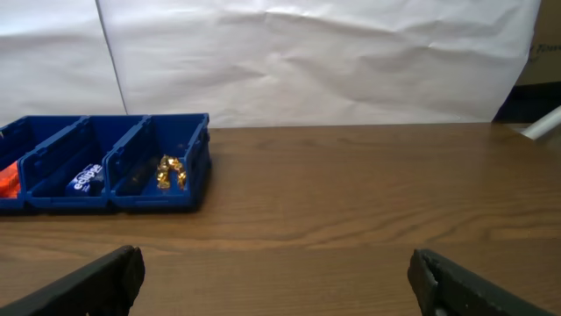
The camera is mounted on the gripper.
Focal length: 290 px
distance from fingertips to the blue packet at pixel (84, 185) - 0.392 metres
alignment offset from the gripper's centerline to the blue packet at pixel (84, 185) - 0.269 metres left; 0.140 metres down
